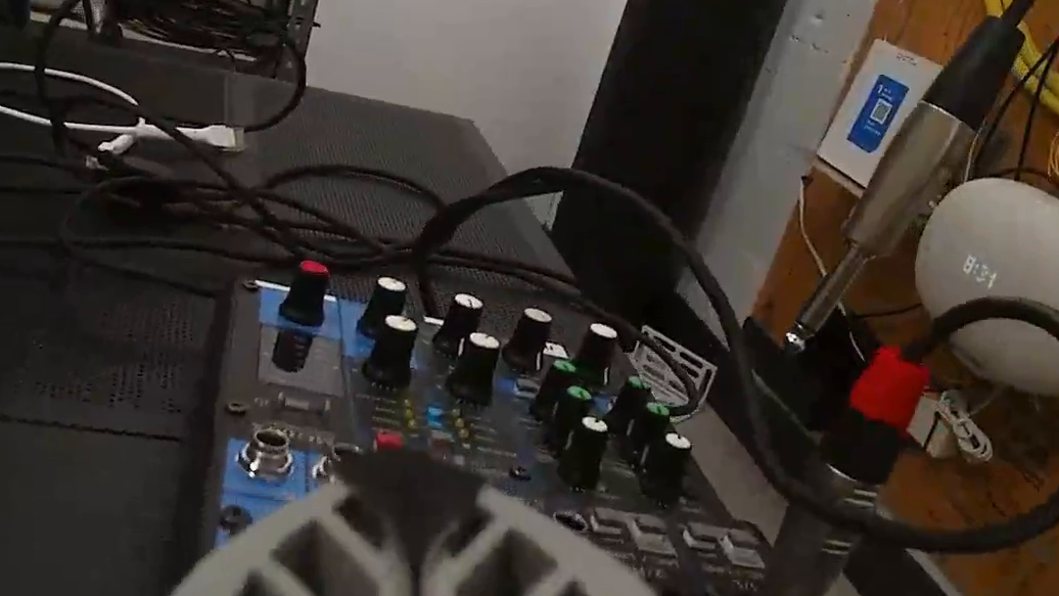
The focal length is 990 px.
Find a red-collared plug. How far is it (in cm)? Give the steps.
Pixel: (867, 437)
Edges: (846, 475), (914, 362)
Size in pixels = sqrt((914 - 846)**2 + (475 - 362)**2) = 132 px
Real size ~ 2.6 cm
Distance from the camera = focal length * real size / size in pixels = 990 * 2.6 / 132 = 19.5 cm
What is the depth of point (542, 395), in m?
0.303
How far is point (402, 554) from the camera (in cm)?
9.9
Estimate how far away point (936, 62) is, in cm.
140.5
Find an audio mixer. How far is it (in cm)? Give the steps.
Pixel: (531, 401)
Edges: (216, 396), (698, 471)
Size in pixels = sqrt((698 - 216)**2 + (471 - 396)**2) = 488 px
Real size ~ 13.5 cm
Distance from the camera = focal length * real size / size in pixels = 990 * 13.5 / 488 = 27.4 cm
